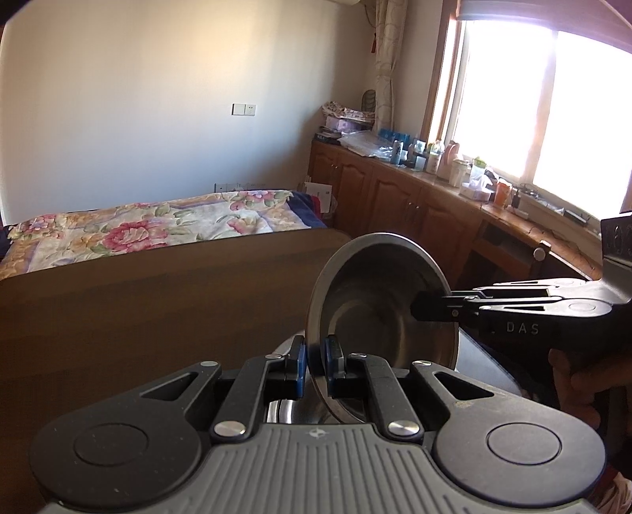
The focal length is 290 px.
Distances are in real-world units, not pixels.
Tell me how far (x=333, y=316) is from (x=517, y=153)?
5.763 feet

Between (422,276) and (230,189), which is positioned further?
(230,189)

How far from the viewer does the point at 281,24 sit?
4.936 feet

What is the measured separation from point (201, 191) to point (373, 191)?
1.205m

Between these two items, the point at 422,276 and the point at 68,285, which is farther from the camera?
the point at 68,285

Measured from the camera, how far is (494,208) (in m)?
1.216

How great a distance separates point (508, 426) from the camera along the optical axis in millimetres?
54

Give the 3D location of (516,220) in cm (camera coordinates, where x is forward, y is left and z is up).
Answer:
(111.4, -89.4, 25.2)

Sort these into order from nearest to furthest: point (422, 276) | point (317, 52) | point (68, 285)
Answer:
point (422, 276) → point (68, 285) → point (317, 52)

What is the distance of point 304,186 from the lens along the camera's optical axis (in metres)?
2.103

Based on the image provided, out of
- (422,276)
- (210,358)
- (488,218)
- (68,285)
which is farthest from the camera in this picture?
(488,218)

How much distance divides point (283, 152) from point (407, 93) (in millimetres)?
1026

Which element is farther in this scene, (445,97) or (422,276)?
(445,97)

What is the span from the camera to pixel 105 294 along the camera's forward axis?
307 mm

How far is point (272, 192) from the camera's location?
1425mm

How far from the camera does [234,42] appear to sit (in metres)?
1.449

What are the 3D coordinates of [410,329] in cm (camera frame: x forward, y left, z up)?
(21.4, -6.8, -4.0)

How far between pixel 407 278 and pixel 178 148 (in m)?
1.996

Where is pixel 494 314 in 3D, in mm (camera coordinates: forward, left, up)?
(149, -101, -22)

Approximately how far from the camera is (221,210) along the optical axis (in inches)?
48.38

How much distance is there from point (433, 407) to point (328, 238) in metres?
0.477

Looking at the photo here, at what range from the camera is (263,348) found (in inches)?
11.74

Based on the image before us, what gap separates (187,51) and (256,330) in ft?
6.492
